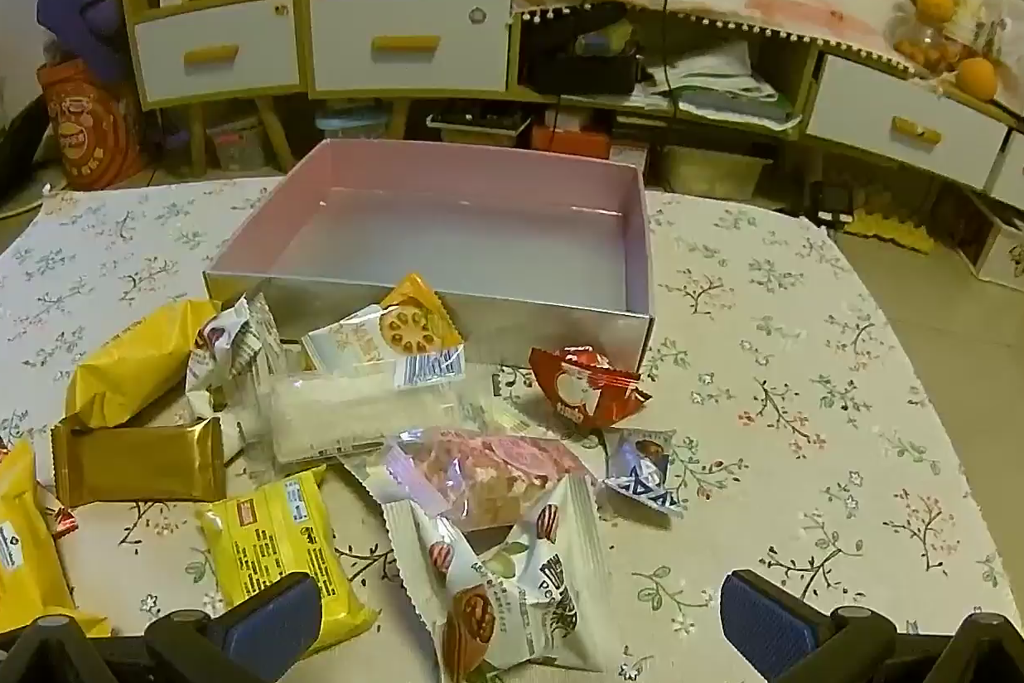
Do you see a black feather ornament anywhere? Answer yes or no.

no

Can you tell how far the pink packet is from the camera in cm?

~22.4 centimetres

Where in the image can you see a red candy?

[588, 386]

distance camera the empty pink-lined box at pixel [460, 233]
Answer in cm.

~42.8 centimetres

